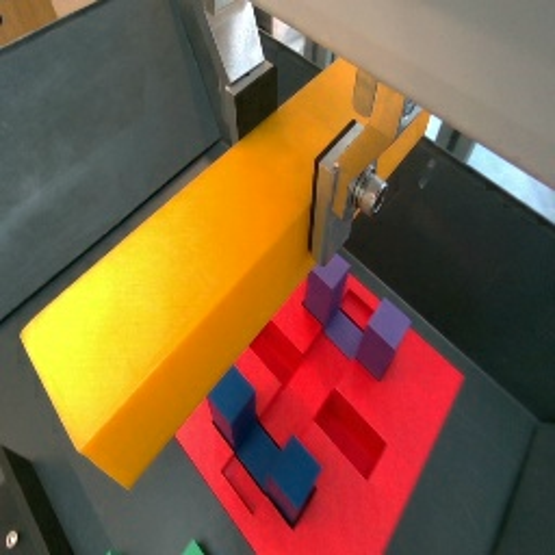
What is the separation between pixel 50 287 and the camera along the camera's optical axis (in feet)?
1.48

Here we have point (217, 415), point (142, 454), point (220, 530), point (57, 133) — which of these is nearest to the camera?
point (142, 454)

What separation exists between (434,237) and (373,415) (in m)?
0.17

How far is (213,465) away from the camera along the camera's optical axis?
12.13 inches

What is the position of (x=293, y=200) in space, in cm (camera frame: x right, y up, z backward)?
(0.8, 2.0, -11.8)

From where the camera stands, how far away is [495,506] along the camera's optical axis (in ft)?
1.13

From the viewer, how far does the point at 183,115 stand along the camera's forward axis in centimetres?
54.6

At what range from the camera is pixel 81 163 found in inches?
18.52

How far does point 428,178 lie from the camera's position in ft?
1.19

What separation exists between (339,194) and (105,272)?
0.249 ft

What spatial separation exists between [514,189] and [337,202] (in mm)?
396

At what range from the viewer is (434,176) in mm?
356

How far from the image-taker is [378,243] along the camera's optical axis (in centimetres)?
43.8

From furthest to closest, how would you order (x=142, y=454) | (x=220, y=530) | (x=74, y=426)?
(x=220, y=530)
(x=142, y=454)
(x=74, y=426)

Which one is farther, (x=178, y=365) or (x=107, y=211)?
(x=107, y=211)

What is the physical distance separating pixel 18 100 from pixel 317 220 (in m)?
0.49

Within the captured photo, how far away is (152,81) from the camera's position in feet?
1.71

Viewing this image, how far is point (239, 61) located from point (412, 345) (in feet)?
1.01

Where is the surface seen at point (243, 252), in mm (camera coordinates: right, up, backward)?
(-9, 6, -109)

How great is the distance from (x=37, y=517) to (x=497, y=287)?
0.48m

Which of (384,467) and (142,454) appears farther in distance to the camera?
(384,467)

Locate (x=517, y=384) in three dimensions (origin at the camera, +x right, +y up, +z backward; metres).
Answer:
(0.282, -0.093, -0.384)

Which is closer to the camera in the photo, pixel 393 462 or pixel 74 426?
pixel 74 426
